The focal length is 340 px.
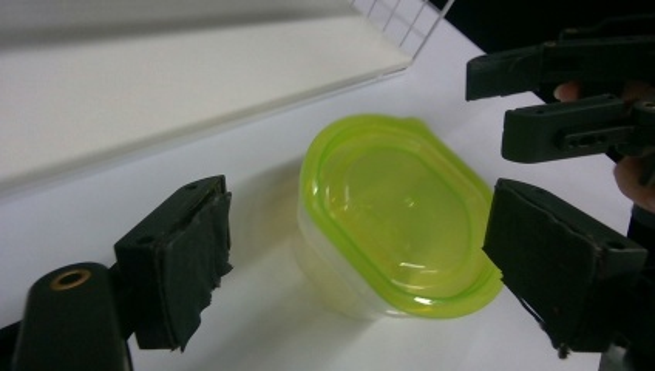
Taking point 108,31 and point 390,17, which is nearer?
point 108,31

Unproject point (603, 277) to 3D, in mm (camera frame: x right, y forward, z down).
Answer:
(53, 64, 18)

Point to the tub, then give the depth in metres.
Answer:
[386, 209], 0.163 metres

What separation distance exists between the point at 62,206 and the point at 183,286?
0.12 m

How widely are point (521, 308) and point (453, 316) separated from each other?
0.13m

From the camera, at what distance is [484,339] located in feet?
0.65

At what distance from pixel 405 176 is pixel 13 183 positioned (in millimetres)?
179

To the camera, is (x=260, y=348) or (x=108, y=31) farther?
(x=108, y=31)

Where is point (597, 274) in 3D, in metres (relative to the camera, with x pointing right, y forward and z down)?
(0.052, 0.064, 0.017)

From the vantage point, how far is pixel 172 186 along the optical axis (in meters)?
0.18

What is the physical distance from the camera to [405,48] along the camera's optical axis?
15.19 inches

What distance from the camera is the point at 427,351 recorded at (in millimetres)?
180

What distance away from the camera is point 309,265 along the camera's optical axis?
0.18 meters

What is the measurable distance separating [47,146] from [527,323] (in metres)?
0.29

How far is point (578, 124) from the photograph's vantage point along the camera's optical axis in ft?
0.46

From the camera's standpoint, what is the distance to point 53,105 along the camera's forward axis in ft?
0.54

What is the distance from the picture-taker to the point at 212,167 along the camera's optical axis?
0.20m

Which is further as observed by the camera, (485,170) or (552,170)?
(552,170)
